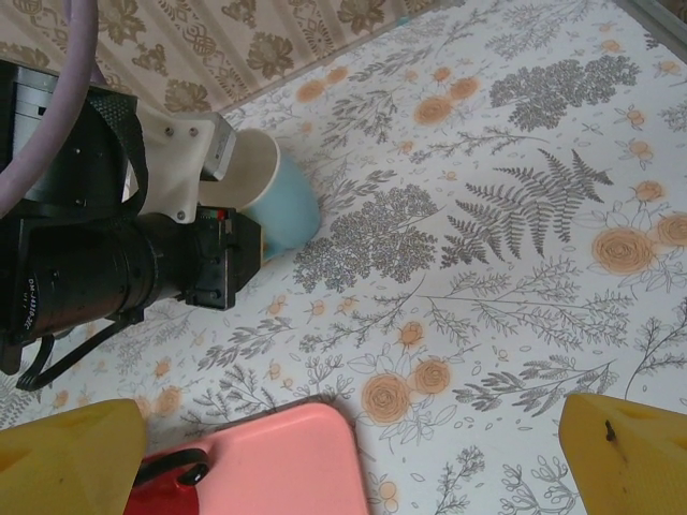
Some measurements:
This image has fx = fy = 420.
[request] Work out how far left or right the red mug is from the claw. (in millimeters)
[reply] 142 millimetres left, roughly.
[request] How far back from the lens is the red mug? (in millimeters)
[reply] It's roughly 321 millimetres from the lens.
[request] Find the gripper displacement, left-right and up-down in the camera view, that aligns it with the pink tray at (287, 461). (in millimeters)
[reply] It needs 48 millimetres left and 219 millimetres down.
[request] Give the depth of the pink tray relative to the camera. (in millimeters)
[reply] Somewhere near 335 millimetres.
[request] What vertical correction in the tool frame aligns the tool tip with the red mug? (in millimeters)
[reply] 228 millimetres down.
